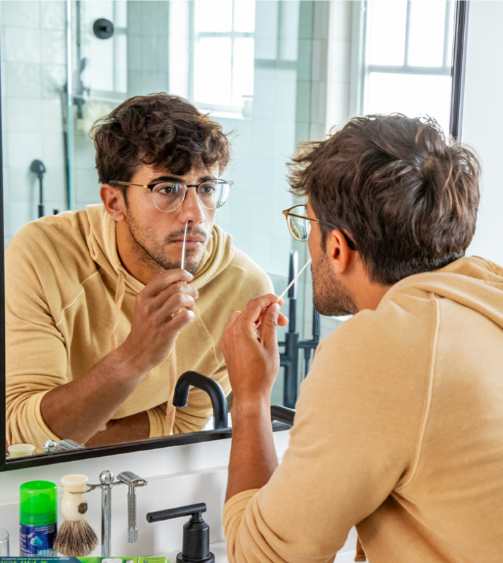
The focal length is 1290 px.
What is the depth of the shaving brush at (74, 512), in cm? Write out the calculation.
Edges: (76, 474), (75, 556)
True size parallel to the image plane ≈ 10.8 cm
Size in pixels = √((76 - 75)² + (556 - 474)²) = 82 px
Depth = focal length × true size / size in pixels = 1290 × 10.8 / 82 = 169.9 cm
